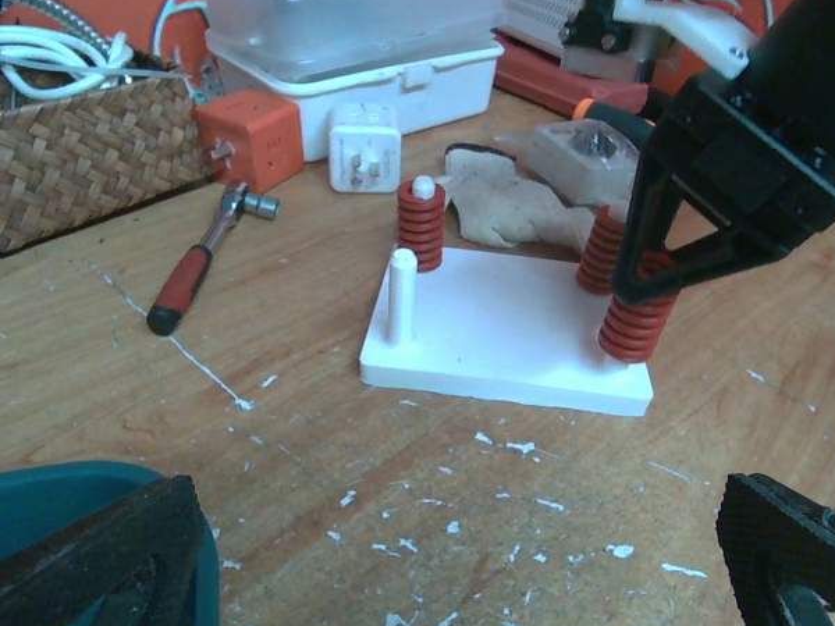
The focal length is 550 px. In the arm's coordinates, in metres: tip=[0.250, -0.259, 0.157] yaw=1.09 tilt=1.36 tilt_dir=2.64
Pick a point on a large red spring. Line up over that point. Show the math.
Large red spring: pixel (639, 320)
Spot straight below the gripper: below the image
Gap right in the image ~ 0.094 m
Gap up in the image ~ 0.153 m
Image right, in the arm's axes = (cos(yaw), sin(yaw)) = (cos(1.09), sin(1.09)) = (0.462, 0.887)
Image up, in the arm's axes = (-sin(yaw), cos(yaw)) = (-0.887, 0.462)
Move = gap right * image right + gap up * image up = 0.094 * (0.462, 0.887) + 0.153 * (-0.887, 0.462) = (-0.092, 0.154) m
Target = tip + move = (0.250, -0.259) + (-0.092, 0.154) = (0.158, -0.105) m
Distance to move = sqrt((-0.092)**2 + 0.154**2) = 0.179 m
Lined up before the move (within 0.02 m)? 0.179 >= 0.02, so no
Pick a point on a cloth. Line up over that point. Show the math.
Cloth: pixel (508, 201)
Spot straight below the gripper: below the image
Gap right in the image ~ 0.044 m
Gap up in the image ~ 0.316 m
Image right, in the arm's axes = (cos(yaw), sin(yaw)) = (cos(1.09), sin(1.09)) = (0.462, 0.887)
Image up, in the arm's axes = (-sin(yaw), cos(yaw)) = (-0.887, 0.462)
Move = gap right * image right + gap up * image up = 0.044 * (0.462, 0.887) + 0.316 * (-0.887, 0.462) = (-0.260, 0.185) m
Target = tip + move = (0.250, -0.259) + (-0.260, 0.185) = (-0.010, -0.074) m
Distance to move = sqrt((-0.260)**2 + 0.185**2) = 0.319 m
Lined up before the move (within 0.02 m)? 0.319 >= 0.02, so no
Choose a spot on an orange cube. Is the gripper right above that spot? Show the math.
Orange cube: pixel (252, 138)
Spot straight below the gripper: below the image
Gap right in the image ~ -0.151 m
Gap up in the image ~ 0.343 m
Image right, in the arm's axes = (cos(yaw), sin(yaw)) = (cos(1.09), sin(1.09)) = (0.462, 0.887)
Image up, in the arm's axes = (-sin(yaw), cos(yaw)) = (-0.887, 0.462)
Move = gap right * image right + gap up * image up = -0.151 * (0.462, 0.887) + 0.343 * (-0.887, 0.462) = (-0.374, 0.025) m
Target = tip + move = (0.250, -0.259) + (-0.374, 0.025) = (-0.124, -0.234) m
Distance to move = sqrt((-0.374)**2 + 0.025**2) = 0.375 m
Lined up (within 0.02 m)? 0.375 >= 0.02, so no
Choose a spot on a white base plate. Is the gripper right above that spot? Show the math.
White base plate: pixel (515, 335)
Spot straight below the gripper: below the image
Gap right in the image ~ 0.042 m
Gap up in the image ~ 0.187 m
Image right, in the arm's axes = (cos(yaw), sin(yaw)) = (cos(1.09), sin(1.09)) = (0.462, 0.887)
Image up, in the arm's axes = (-sin(yaw), cos(yaw)) = (-0.887, 0.462)
Move = gap right * image right + gap up * image up = 0.042 * (0.462, 0.887) + 0.187 * (-0.887, 0.462) = (-0.146, 0.124) m
Target = tip + move = (0.250, -0.259) + (-0.146, 0.124) = (0.104, -0.135) m
Distance to move = sqrt((-0.146)**2 + 0.124**2) = 0.192 m
Lined up (within 0.02 m)? 0.192 >= 0.02, so no
